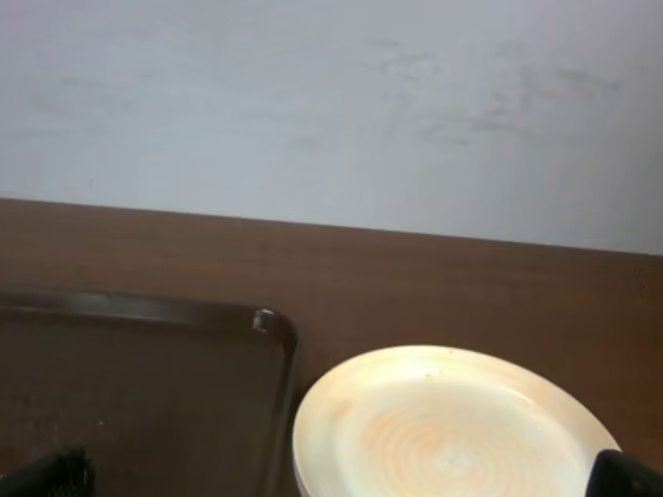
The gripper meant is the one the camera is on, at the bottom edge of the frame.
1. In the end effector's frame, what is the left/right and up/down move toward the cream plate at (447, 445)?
6.8 centimeters right; 15.7 centimeters down
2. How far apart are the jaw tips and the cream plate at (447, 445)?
25.1 centimeters
